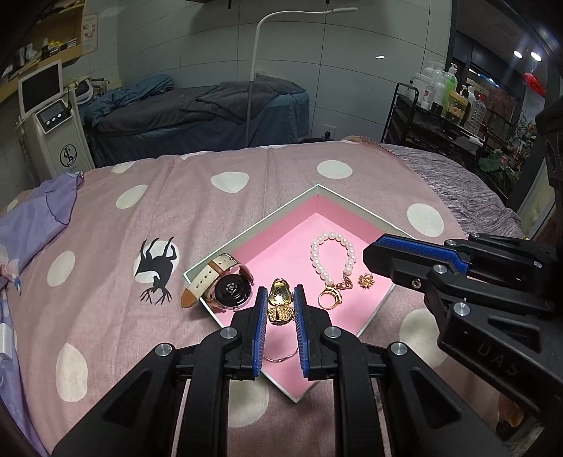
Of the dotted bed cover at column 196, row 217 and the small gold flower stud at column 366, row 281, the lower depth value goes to the small gold flower stud.
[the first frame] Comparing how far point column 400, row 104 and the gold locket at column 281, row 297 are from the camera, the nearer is the gold locket at column 281, row 297.
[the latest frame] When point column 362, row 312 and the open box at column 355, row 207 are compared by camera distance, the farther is the open box at column 355, row 207.
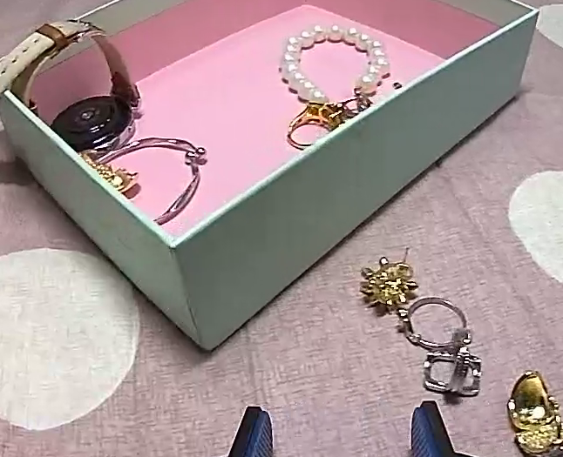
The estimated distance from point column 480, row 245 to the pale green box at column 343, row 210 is 5cm.
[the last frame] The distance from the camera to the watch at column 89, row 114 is 23cm.
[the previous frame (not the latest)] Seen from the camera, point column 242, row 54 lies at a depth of 107cm.
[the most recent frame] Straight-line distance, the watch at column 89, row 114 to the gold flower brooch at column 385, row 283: 15cm.
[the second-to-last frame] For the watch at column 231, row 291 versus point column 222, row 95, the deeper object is point column 222, row 95.
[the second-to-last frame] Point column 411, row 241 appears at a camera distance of 11cm.
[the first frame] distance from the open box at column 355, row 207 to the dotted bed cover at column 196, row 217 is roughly 22cm
